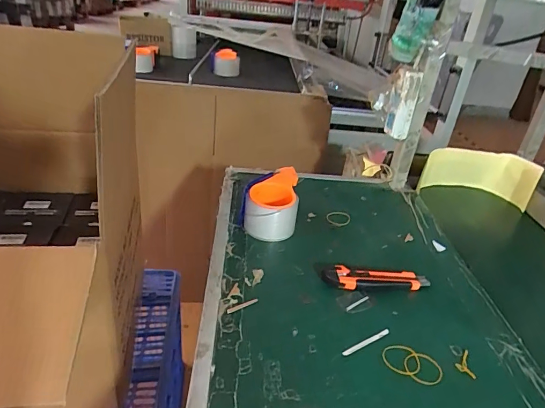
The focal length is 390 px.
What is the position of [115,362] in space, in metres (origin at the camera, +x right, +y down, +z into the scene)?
(-0.266, 0.268, 0.662)

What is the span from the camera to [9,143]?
868 millimetres

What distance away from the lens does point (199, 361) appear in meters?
0.451

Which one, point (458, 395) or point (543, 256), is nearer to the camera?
point (458, 395)

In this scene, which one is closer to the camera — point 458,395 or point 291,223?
point 458,395

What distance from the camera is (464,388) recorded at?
0.450 meters

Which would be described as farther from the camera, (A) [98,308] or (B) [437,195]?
(B) [437,195]

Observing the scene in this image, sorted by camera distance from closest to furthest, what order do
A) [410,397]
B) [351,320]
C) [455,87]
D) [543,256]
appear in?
[410,397] → [351,320] → [543,256] → [455,87]

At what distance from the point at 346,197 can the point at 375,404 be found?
18.75 inches

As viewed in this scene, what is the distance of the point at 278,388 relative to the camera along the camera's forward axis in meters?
0.425

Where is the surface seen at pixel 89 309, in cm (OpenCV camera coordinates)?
(-28.2, 16.3, 60.4)

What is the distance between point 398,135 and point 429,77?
0.422ft

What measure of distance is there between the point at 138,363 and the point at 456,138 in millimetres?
1294

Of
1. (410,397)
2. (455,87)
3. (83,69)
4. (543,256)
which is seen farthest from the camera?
(455,87)

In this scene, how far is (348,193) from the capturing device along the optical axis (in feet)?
2.808

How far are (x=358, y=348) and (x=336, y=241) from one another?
21.9cm

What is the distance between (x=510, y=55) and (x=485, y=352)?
0.684 m

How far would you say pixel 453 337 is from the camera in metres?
0.513

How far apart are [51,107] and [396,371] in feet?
2.626

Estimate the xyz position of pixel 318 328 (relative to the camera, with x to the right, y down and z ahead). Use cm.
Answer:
(5.9, 16.0, 50.3)

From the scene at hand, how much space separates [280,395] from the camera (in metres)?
0.419

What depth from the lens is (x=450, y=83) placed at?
147.9 cm

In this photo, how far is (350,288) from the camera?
22.38 inches
